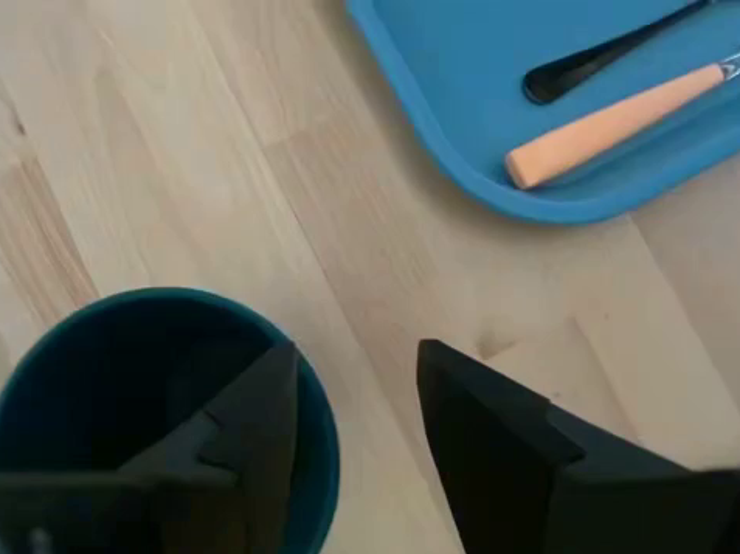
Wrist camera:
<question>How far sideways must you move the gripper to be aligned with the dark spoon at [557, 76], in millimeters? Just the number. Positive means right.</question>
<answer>103</answer>
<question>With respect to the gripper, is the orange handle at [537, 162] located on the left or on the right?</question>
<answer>right</answer>
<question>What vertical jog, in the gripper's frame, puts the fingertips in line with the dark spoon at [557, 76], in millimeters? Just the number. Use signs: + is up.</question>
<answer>63</answer>
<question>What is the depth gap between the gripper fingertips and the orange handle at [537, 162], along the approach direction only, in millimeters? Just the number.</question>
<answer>127</answer>
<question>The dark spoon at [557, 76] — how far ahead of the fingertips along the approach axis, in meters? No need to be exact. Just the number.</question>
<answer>0.16</answer>
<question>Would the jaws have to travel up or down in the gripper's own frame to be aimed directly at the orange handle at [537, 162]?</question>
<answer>up</answer>
